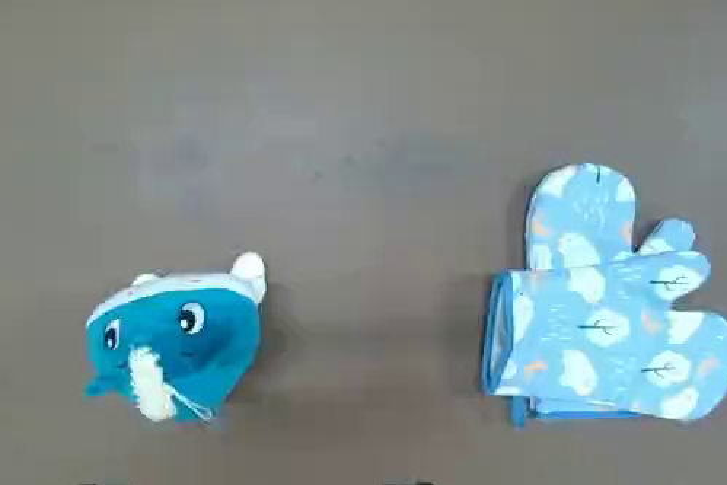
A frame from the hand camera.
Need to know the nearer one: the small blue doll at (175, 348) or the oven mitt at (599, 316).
the small blue doll
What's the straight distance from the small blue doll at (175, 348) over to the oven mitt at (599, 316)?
41.3 cm
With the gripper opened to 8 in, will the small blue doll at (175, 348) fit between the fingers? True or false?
true
